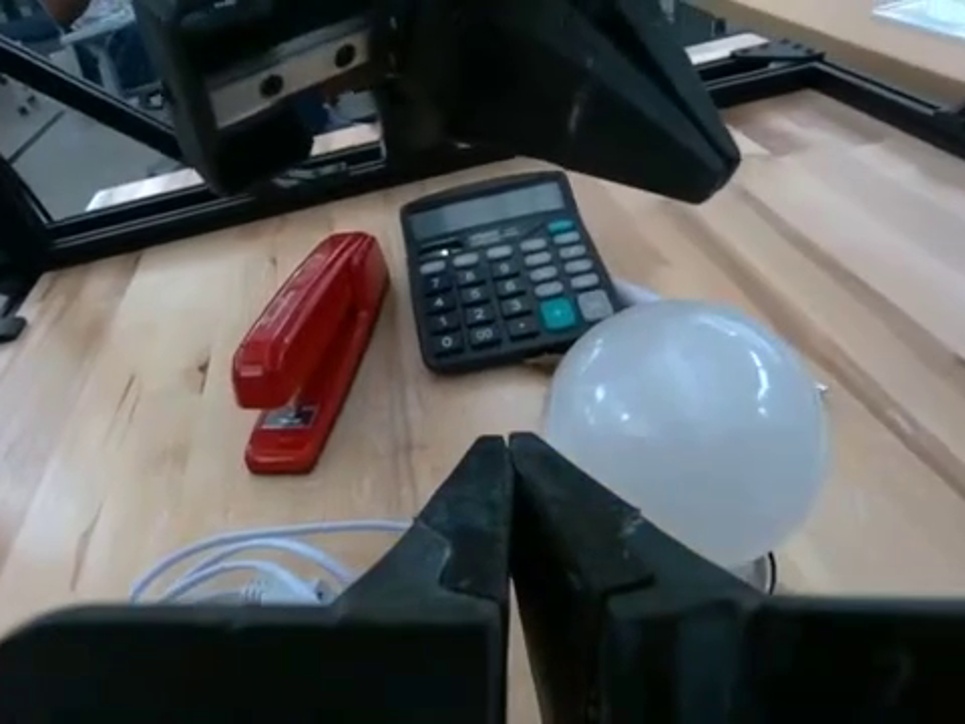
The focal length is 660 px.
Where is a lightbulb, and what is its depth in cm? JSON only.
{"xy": [684, 419], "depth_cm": 12.7}
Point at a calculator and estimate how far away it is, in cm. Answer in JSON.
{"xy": [511, 282], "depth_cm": 39.8}
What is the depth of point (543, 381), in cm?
35.9
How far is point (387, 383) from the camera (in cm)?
38.4
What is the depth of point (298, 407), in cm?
36.1
